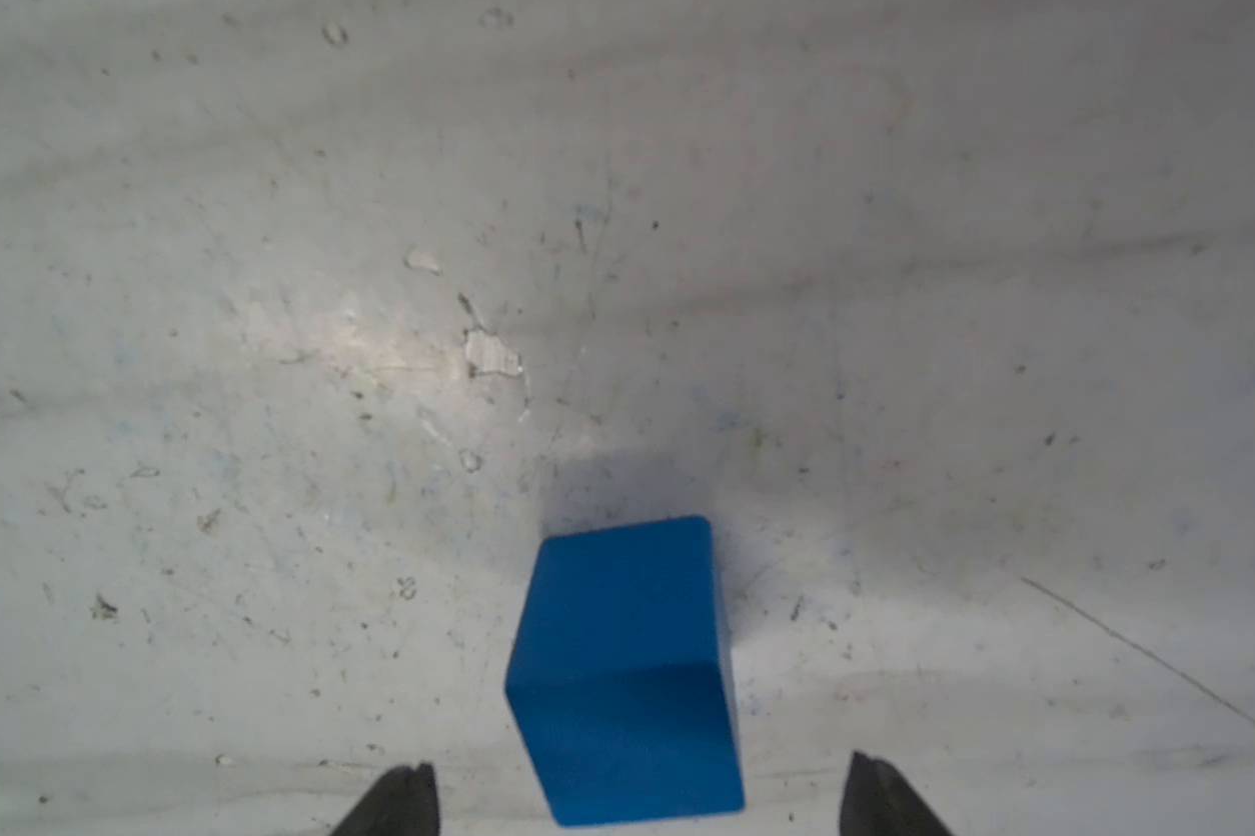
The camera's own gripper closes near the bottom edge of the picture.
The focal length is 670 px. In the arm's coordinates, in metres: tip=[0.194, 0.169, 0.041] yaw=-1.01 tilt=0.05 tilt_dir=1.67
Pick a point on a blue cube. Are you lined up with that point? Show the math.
Blue cube: pixel (616, 672)
Going straight down, the gripper lands at: (649, 789)
Gap right in the image ≈ -0.005 m
Gap up in the image ≈ 0.021 m
Image right, in the arm's axes = (cos(yaw), sin(yaw)) = (cos(-1.01), sin(-1.01)) = (0.532, -0.847)
Image up, in the arm's axes = (-sin(yaw), cos(yaw)) = (0.847, 0.532)
Move = gap right * image right + gap up * image up = -0.005 * (0.532, -0.847) + 0.021 * (0.847, 0.532) = (0.015, 0.015) m
Target = tip + move = (0.194, 0.169) + (0.015, 0.015) = (0.209, 0.184) m
Distance to move = sqrt(0.015^2 + 0.015^2) = 0.021 m
Lined up (within 0.02 m)? 0.021 >= 0.02, so no
